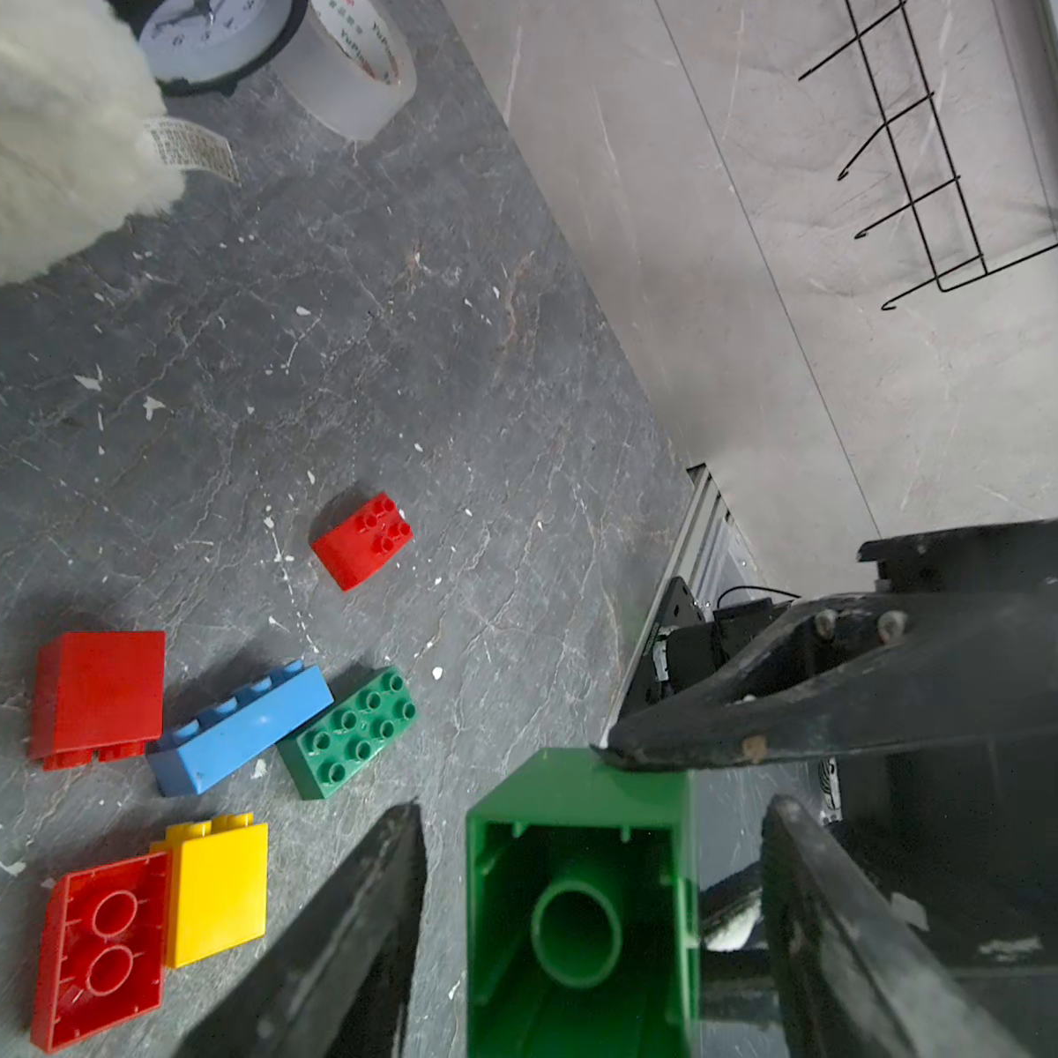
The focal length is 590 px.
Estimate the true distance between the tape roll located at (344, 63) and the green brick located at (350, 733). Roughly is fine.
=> 398 millimetres
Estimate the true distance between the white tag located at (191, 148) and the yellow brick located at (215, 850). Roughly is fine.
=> 264 millimetres
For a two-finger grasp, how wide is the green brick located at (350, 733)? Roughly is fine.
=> 33 millimetres
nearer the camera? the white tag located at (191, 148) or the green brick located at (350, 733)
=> the white tag
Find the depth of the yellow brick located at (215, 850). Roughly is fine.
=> 230 millimetres
